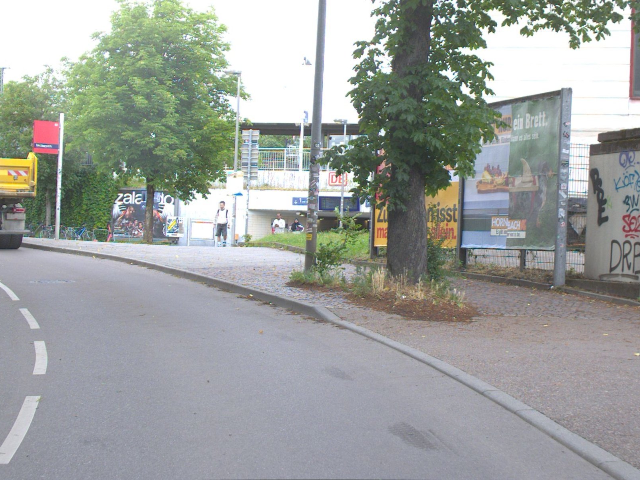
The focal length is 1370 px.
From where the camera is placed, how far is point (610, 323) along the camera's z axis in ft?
58.2

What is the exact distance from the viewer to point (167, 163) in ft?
180

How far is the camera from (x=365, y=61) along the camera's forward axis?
20.5 metres

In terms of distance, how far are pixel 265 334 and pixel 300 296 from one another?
436 centimetres

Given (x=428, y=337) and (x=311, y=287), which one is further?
(x=311, y=287)

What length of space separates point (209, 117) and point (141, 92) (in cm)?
293

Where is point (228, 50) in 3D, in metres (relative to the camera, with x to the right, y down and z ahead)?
(-3.77, -7.74, 56.32)

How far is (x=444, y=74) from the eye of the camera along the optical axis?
19.4 m

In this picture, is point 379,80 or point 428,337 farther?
point 379,80

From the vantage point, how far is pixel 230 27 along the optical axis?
58.2 meters

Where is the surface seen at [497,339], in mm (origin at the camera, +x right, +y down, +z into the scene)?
(2004, 1111, 15464)

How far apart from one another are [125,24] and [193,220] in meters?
15.7

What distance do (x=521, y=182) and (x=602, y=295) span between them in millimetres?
3608

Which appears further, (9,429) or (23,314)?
(23,314)

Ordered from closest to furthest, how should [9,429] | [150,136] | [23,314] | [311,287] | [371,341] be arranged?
[9,429], [371,341], [23,314], [311,287], [150,136]

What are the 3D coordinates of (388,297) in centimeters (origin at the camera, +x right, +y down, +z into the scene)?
(95, 79, 1905)

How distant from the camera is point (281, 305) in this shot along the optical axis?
20.6 meters

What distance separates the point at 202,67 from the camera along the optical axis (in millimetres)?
55665

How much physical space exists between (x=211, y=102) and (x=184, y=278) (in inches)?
1164

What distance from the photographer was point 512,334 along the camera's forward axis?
16055 mm

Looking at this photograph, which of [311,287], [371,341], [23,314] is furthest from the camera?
[311,287]

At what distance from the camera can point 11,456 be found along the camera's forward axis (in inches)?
340

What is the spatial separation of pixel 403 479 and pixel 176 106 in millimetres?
46555
